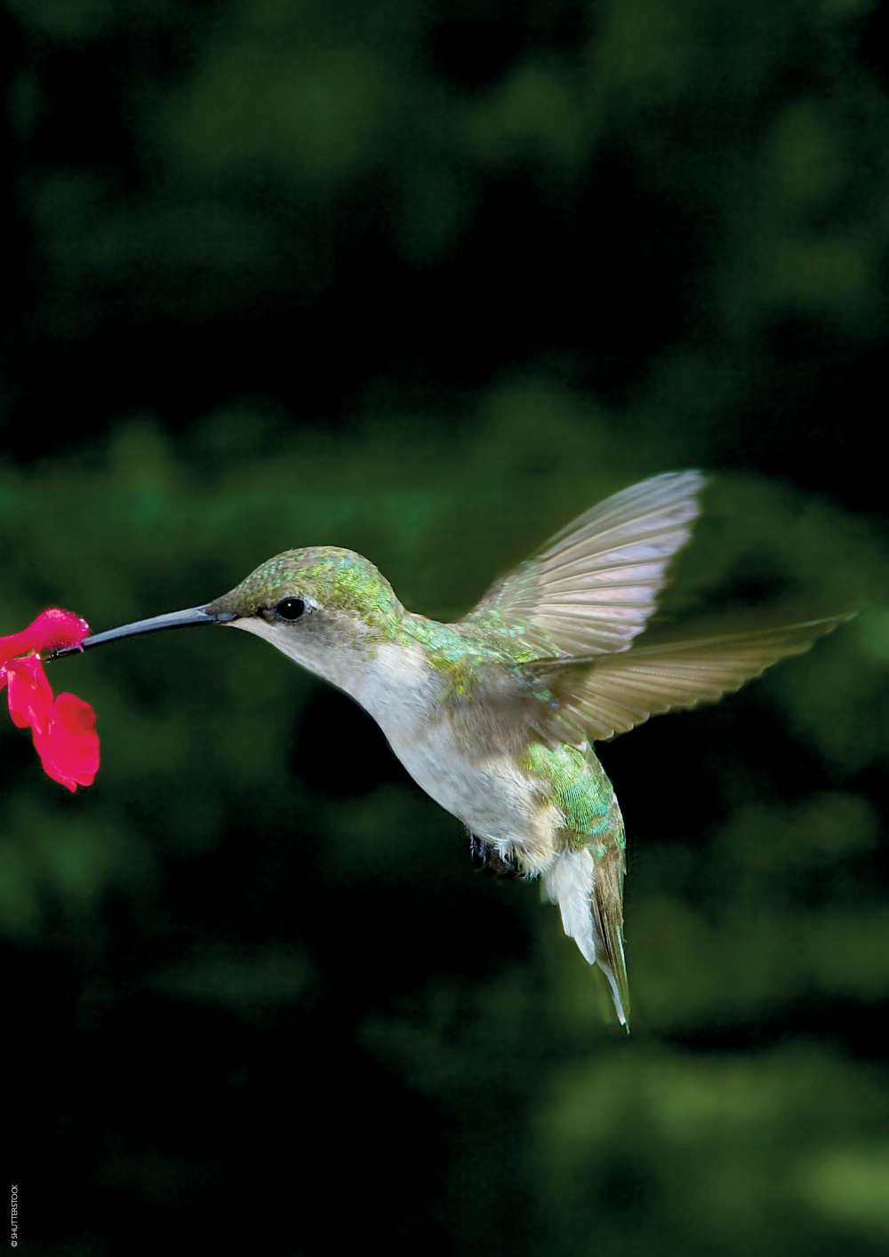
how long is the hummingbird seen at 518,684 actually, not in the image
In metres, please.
close to 0.081 m

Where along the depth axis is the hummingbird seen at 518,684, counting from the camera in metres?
Looks like 0.241 m.

